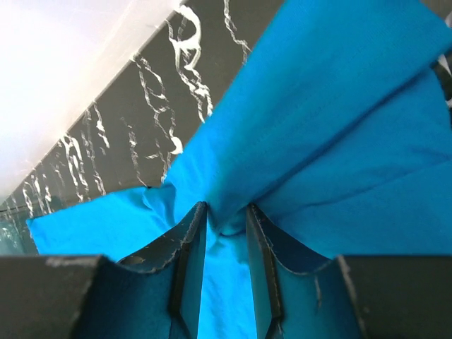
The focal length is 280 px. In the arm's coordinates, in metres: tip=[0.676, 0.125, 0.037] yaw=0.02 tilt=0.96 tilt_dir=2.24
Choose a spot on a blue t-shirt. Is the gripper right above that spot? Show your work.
Blue t-shirt: pixel (339, 106)
Going straight down, the gripper lands at: (228, 207)
Error right in the image ≈ 0.055 m
Error up in the image ≈ 0.052 m
Image right, in the arm's axes = (cos(yaw), sin(yaw)) = (cos(0.02), sin(0.02)) = (1.000, 0.020)
Image up, in the arm's axes = (-sin(yaw), cos(yaw)) = (-0.020, 1.000)
Move = error right × image right + error up × image up = 0.055 × (1.000, 0.020) + 0.052 × (-0.020, 1.000) = (0.054, 0.053) m
Goal = tip + move = (0.676, 0.125) + (0.054, 0.053) = (0.730, 0.178) m
Length of the move = √(0.054² + 0.053²) = 0.076 m
Lined up (within 0.02 m)? 0.076 ≥ 0.02, so no
